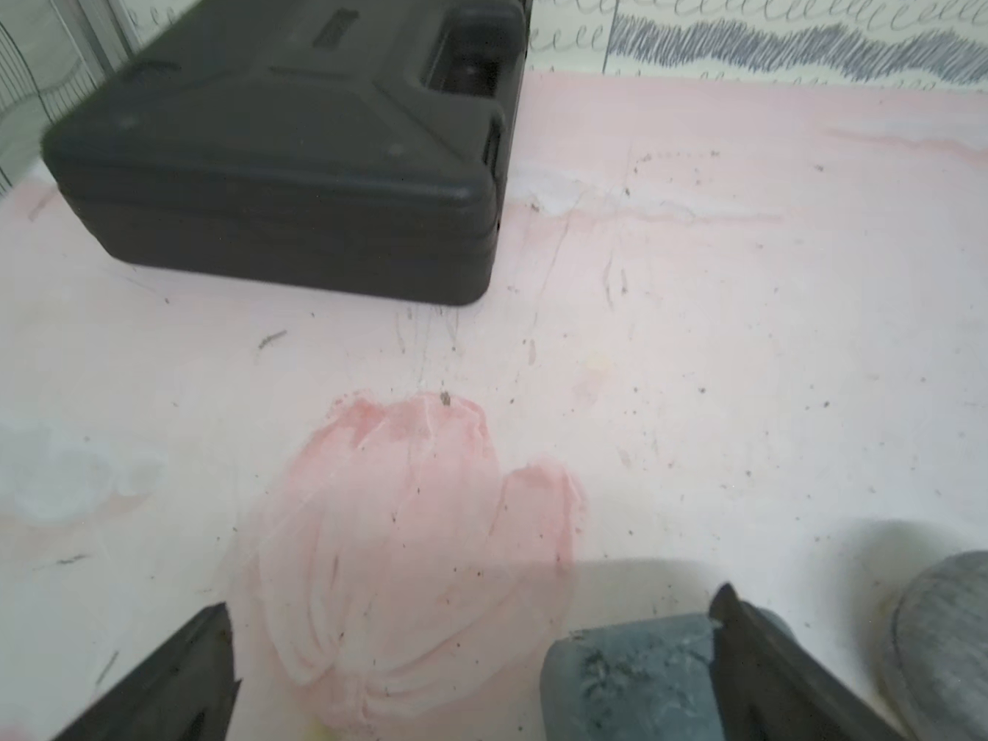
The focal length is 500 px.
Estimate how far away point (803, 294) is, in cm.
24.8
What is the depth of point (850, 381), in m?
0.22
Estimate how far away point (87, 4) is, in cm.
37.8
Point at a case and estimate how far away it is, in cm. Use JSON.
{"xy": [291, 146], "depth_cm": 19.9}
